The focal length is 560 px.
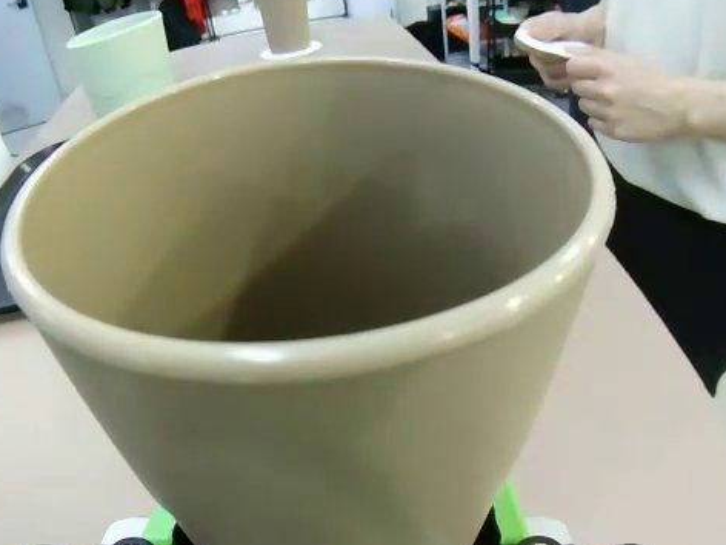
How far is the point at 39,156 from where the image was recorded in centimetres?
60.4

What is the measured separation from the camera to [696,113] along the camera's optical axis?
0.419m

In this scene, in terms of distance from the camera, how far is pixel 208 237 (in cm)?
11.2

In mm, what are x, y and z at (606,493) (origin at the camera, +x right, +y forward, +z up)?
(114, 226, -99)

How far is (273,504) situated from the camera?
6.3 cm

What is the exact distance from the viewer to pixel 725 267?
0.505m

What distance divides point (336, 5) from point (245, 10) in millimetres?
681

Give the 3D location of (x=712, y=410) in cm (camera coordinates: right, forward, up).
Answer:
(18.9, 25.2, -7.0)

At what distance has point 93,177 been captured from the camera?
0.087 m

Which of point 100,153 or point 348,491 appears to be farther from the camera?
point 100,153

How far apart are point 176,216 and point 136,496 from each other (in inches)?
7.95

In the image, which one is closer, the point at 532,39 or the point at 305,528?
the point at 305,528

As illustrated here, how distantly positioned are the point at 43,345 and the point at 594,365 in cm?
35.4

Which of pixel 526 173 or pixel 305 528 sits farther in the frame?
pixel 526 173

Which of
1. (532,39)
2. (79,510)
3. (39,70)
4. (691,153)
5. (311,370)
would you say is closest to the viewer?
(311,370)

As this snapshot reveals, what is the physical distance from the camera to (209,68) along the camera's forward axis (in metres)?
0.812

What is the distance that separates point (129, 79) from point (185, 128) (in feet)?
1.215

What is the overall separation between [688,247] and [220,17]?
401.9 cm

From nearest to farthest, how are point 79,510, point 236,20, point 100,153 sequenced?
1. point 100,153
2. point 79,510
3. point 236,20

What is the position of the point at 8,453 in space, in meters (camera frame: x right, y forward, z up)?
(-0.209, 0.270, -0.104)

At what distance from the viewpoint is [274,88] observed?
104 millimetres

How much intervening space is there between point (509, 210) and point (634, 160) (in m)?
0.533

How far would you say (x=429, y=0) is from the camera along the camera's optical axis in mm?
3992
